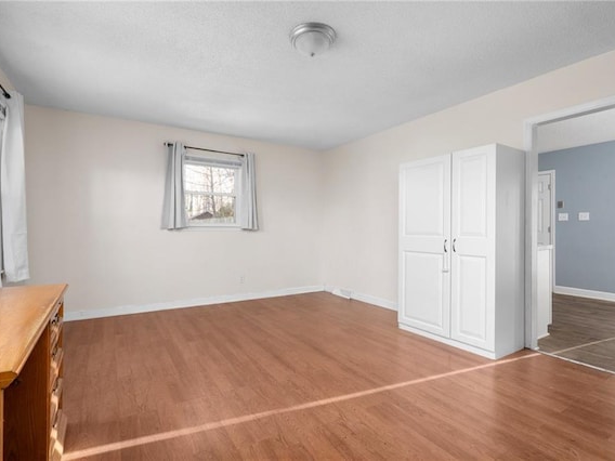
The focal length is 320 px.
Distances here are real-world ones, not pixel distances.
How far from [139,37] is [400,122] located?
314cm

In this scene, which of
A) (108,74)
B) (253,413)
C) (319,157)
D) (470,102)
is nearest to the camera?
(253,413)

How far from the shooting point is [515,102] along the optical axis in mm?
3147

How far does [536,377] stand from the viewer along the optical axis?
247cm

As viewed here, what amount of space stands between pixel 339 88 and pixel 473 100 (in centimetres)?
150

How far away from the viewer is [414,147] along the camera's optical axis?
416cm

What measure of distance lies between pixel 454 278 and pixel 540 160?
438 cm

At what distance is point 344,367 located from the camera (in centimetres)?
259

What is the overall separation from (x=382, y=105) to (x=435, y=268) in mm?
1886

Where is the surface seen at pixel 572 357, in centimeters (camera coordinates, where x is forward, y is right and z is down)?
(284, 227, 109)

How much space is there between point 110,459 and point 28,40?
2838mm

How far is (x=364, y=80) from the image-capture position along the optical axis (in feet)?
9.87

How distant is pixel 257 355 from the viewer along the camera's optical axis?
2.81 meters

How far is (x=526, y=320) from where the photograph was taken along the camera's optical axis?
10.1 ft

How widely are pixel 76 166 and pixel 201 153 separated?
1548 millimetres

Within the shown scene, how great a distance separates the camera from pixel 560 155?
18.9 feet

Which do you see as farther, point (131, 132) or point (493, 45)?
point (131, 132)

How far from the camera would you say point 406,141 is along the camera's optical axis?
4257mm

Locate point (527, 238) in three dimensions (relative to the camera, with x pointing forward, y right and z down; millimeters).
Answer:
(3083, 2062, 77)

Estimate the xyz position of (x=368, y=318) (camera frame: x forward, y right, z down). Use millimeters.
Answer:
(3989, 749, 1094)

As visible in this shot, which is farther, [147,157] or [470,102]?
[147,157]

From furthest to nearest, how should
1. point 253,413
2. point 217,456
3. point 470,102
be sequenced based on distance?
point 470,102 > point 253,413 > point 217,456

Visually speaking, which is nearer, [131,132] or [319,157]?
[131,132]
